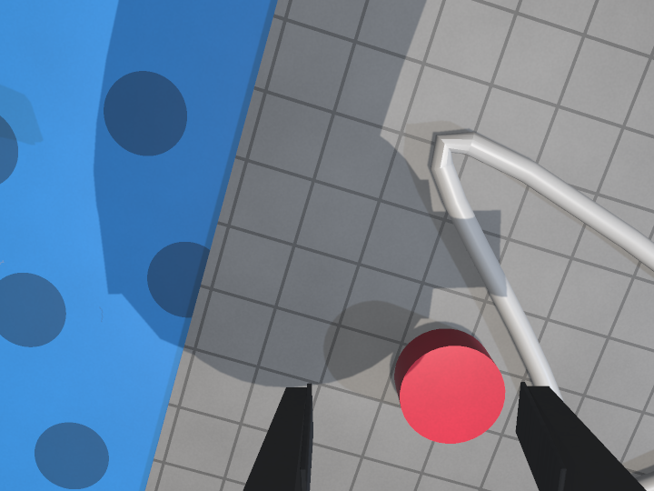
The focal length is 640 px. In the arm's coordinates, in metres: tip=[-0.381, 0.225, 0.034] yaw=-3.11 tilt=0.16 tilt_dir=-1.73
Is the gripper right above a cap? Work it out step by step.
Cap: pixel (449, 386)
Where the gripper would land: (380, 292)
Error right in the image ≈ 0.019 m
Error up in the image ≈ -0.025 m
Image right, in the arm's axes = (cos(yaw), sin(yaw)) = (cos(-3.11), sin(-3.11)) = (-1.000, -0.032)
Image up, in the arm's axes = (-sin(yaw), cos(yaw)) = (0.032, -1.000)
Move = error right * image right + error up * image up = 0.019 * (-1.000, -0.032) + (-0.025) * (0.032, -1.000) = (-0.020, 0.024) m
Goal = tip + move = (-0.381, 0.225) + (-0.020, 0.024) = (-0.401, 0.249) m
Distance to move = sqrt((-0.020)^2 + 0.024^2) = 0.031 m
Lined up (within 0.02 m)? 0.031 >= 0.02, so no
